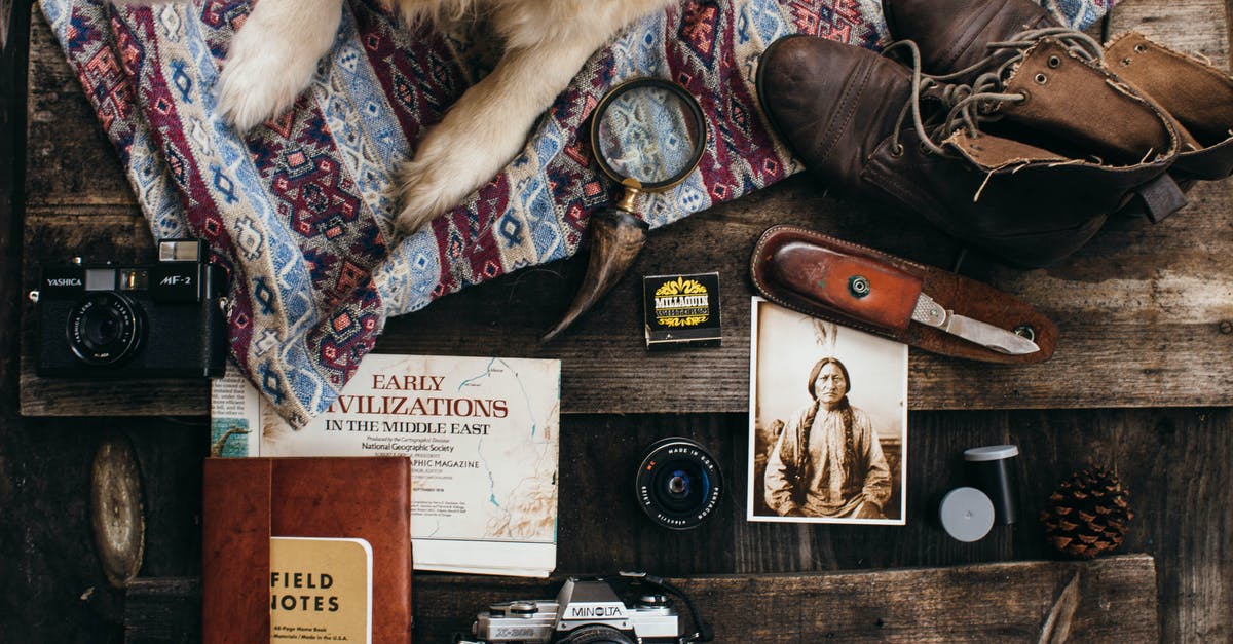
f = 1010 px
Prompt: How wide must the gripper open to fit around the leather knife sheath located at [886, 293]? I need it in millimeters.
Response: Approx. 49 mm.

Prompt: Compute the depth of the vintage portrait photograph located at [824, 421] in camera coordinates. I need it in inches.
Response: Approx. 26.0 in.

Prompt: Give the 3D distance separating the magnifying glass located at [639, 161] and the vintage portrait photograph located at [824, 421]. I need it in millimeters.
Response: Approx. 206 mm.

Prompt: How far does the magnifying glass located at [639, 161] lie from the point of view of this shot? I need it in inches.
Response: Approx. 25.2 in.

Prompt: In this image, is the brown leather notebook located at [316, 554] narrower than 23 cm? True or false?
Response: True.

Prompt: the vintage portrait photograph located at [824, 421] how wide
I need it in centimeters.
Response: Approx. 10.3 cm.

